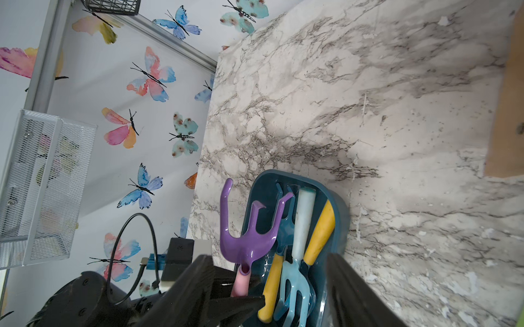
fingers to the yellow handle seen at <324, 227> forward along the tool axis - 11.9 centimeters
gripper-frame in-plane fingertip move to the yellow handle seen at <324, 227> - 7.5 centimeters right / 9.2 centimeters down
